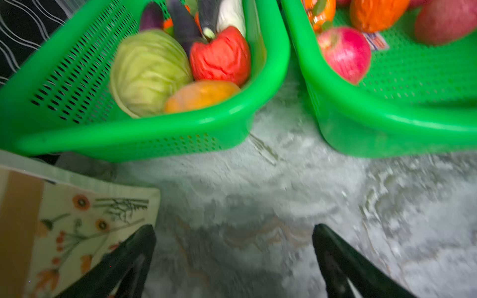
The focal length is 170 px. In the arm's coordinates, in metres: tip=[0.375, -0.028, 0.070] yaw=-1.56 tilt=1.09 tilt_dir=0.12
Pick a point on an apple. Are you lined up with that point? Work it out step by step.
Apple: pixel (344, 52)
Going straight down, the gripper lands at: (246, 245)
Gap right in the image ≈ 0.110 m
Gap up in the image ≈ 0.142 m
Image right, in the arm's axes = (cos(yaw), sin(yaw)) = (cos(-1.56), sin(-1.56)) = (0.011, -1.000)
Image up, in the arm's axes = (-sin(yaw), cos(yaw)) = (1.000, 0.011)
Move = gap right × image right + gap up × image up = 0.110 × (0.011, -1.000) + 0.142 × (1.000, 0.011) = (0.143, -0.108) m
Target = tip + move = (0.375, -0.028) + (0.143, -0.108) = (0.518, -0.136) m
Distance to move = √(0.143² + (-0.108)²) = 0.179 m
Lined up (within 0.02 m)? 0.179 ≥ 0.02, so no
